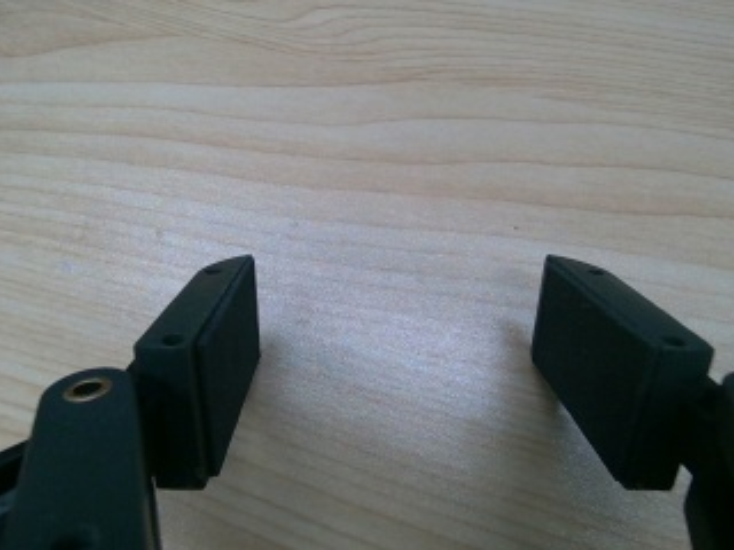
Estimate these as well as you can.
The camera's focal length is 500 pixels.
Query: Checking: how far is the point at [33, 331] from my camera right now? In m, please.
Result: I'd say 0.107 m.
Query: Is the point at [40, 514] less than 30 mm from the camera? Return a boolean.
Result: false
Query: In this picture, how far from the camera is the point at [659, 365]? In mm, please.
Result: 66 mm, roughly.
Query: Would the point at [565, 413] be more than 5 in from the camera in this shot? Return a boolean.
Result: false
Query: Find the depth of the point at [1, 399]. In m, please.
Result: About 0.100 m.
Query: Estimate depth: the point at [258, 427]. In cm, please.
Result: It's about 9.9 cm away.
